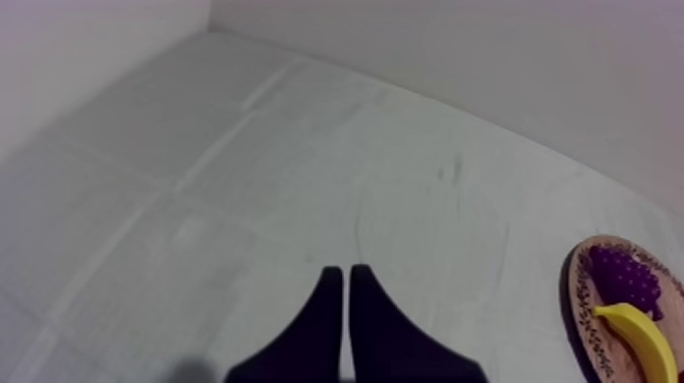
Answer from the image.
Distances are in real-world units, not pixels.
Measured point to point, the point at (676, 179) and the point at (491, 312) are 61 centimeters apart.
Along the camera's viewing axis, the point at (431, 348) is 7 centimeters out.
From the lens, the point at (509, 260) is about 41 centimeters away.
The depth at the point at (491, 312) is 35 centimeters.
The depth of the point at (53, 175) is 35 centimeters.
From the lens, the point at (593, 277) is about 40 centimeters away.
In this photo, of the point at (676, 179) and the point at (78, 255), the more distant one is the point at (676, 179).
